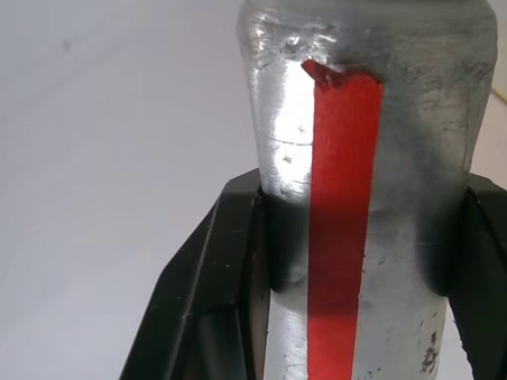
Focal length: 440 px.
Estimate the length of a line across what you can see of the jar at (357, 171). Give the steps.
True size ≈ 3.6 cm
Opposite edges: (260, 168), (467, 175)
Size in the image = √((467 - 260)² + (175 - 168)²) = 207 px
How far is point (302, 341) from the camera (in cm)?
9.0
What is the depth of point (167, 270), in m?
0.067
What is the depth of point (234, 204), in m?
0.079
